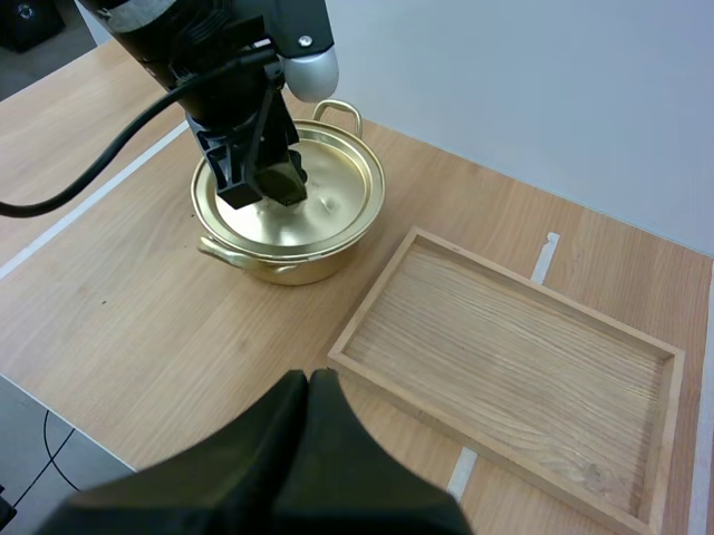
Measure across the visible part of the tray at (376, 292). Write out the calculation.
Real size ≈ 26.0 cm
Edge pixels: (374, 284), (669, 453)
Apparent size = sqrt((669 - 374)^2 + (453 - 284)^2) = 340 px
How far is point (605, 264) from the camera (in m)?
0.441
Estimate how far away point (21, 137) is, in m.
0.504
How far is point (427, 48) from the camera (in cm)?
44.2
